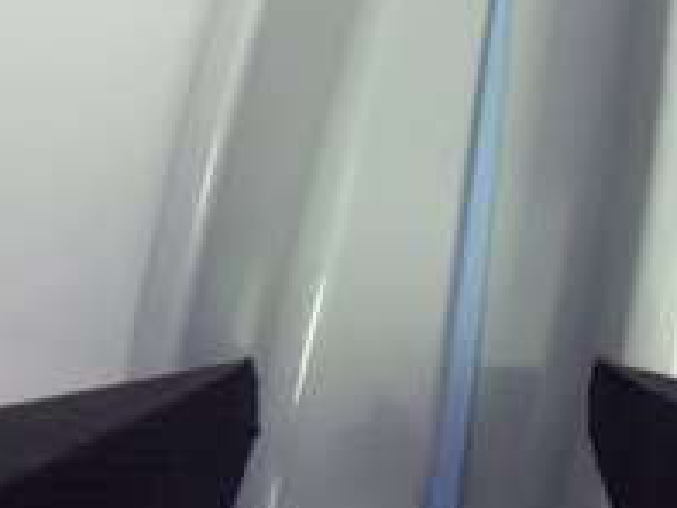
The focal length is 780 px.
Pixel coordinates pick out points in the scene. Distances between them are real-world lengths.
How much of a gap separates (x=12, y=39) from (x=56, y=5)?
1.8 cm

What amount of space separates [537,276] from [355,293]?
41 millimetres

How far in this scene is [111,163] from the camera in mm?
200

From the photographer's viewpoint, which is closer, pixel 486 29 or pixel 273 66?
pixel 273 66

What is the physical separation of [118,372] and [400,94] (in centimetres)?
9.7

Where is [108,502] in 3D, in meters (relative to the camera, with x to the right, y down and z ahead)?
(-0.022, 0.024, 0.069)

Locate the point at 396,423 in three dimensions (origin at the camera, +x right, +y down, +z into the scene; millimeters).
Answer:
(12, 37, 168)

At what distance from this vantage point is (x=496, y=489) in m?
0.160

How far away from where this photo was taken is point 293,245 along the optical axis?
0.559ft

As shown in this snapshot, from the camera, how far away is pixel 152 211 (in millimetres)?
194

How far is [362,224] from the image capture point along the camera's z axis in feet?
0.584

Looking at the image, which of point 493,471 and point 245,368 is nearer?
point 245,368

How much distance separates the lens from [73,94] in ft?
0.681

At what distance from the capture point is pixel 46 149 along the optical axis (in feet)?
0.676

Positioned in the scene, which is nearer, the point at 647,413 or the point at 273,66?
the point at 647,413

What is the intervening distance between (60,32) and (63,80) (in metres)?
0.017

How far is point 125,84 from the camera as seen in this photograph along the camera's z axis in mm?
204

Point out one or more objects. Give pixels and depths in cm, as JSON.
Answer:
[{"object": "thin blue stick", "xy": [465, 252], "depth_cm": 17.1}]
